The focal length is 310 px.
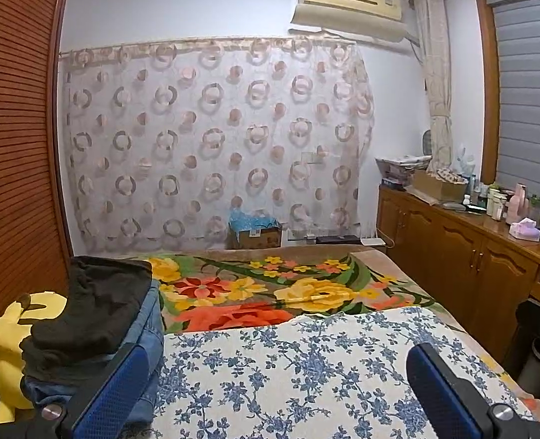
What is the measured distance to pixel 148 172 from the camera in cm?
206.0

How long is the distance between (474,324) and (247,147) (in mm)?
1847

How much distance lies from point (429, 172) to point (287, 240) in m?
1.154

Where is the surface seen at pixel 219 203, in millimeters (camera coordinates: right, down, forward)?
(-364, -122, 2204)

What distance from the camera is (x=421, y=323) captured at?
21.02 inches

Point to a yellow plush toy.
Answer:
[9,355]

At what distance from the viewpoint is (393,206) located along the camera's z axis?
87.10 inches

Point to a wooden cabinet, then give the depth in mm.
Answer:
[474, 250], 1405 mm

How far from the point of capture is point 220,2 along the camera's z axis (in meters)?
1.832

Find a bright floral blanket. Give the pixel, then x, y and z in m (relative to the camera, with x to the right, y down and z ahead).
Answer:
[284,290], at (0.057, 0.280, 1.207)

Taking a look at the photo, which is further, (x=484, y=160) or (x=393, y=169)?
(x=393, y=169)

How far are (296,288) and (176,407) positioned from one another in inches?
35.51

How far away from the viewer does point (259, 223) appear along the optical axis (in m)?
2.146

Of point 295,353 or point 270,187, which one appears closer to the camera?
point 295,353

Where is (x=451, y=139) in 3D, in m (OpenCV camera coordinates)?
(1.336, -0.641, 1.982)

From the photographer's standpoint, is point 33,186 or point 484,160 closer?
point 33,186

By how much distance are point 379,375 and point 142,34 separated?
7.786 ft

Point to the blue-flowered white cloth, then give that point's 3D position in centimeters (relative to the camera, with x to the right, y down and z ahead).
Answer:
(284, 425), at (1.8, 25.6, 32.6)

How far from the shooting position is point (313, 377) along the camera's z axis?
0.413 meters

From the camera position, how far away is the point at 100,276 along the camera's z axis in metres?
0.433

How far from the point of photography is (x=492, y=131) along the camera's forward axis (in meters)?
1.623
